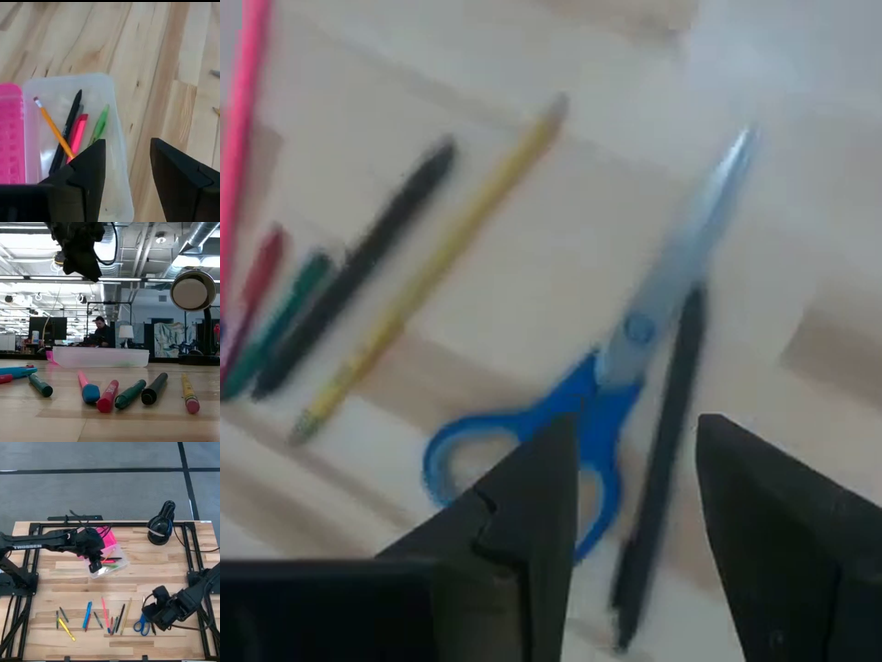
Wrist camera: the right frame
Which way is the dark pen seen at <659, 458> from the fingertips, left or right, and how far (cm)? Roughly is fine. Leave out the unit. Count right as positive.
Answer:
2
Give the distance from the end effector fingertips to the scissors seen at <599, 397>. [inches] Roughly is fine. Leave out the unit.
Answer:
5
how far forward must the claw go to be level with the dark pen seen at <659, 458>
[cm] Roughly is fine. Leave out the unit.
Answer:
10
